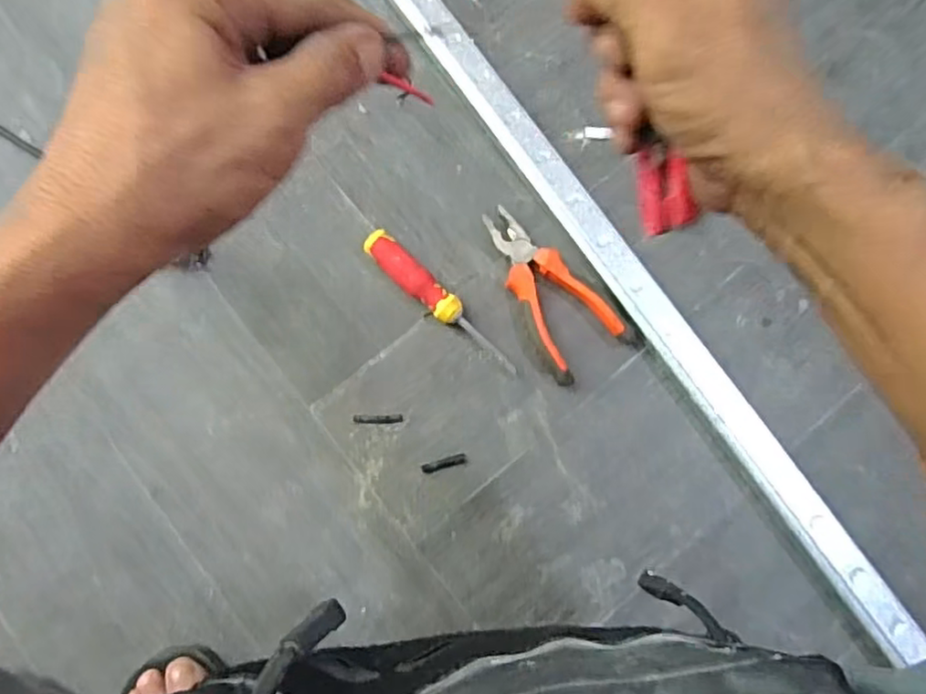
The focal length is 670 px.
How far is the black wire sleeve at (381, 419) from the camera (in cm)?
60.4
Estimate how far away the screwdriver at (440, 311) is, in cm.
61.3
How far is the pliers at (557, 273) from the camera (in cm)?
62.1
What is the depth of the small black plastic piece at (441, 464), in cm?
59.5
